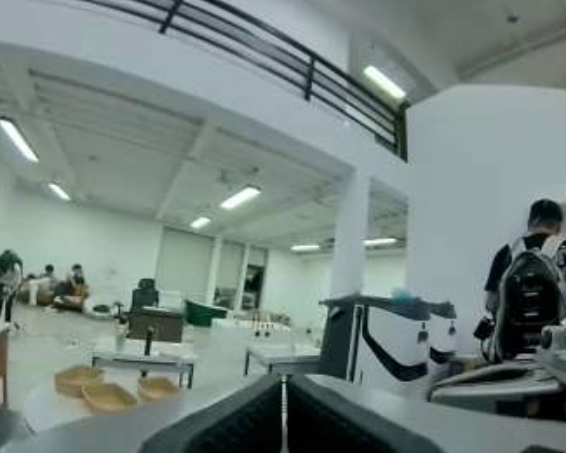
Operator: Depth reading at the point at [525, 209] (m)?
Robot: ~1.95 m
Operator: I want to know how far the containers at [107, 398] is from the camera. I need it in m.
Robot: ~0.58 m
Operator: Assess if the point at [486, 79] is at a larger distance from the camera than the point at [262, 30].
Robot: yes
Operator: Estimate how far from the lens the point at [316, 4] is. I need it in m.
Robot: ~3.14 m
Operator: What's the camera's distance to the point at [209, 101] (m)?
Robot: ~1.90 m
